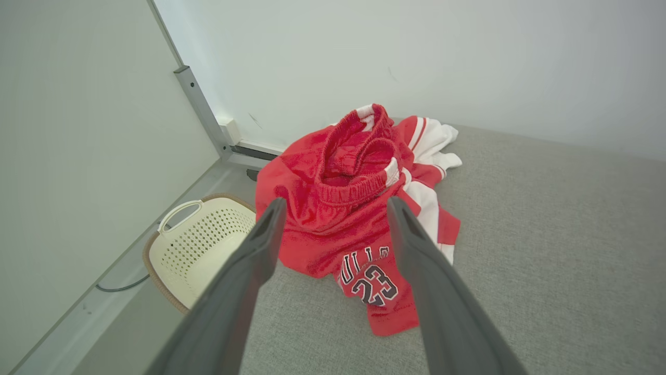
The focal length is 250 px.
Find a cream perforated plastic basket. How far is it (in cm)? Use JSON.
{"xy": [208, 235], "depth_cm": 71.4}
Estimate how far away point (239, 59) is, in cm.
70.2
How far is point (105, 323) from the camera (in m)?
0.65
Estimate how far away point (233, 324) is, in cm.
6.4
